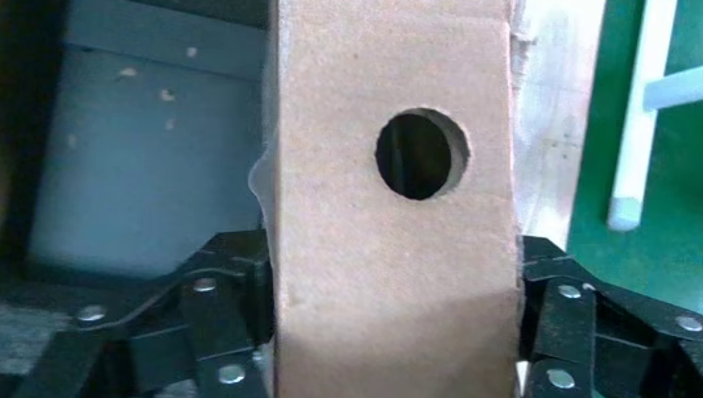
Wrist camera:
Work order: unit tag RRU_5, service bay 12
- Distance, pixel [350, 103] to pixel [81, 41] (centimeters)?
= 37.8
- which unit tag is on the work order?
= The unit tag is RRU_5.
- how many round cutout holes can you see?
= There is one round hole.
- distance camera pixel [608, 82]
Measure in centimeters.
= 121.3
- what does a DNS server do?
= It translates domain names into IP addresses.
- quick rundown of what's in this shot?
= Black gripper jaws hold a tan cardboard piece with a round hole, with a grey bin-like area on the left and a green surface with white rods on the right.
- From the camera's viewpoint, is the box at [396, 269] closer in than pixel [81, 41]? Return a boolean.
= true
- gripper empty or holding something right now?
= Holding something.
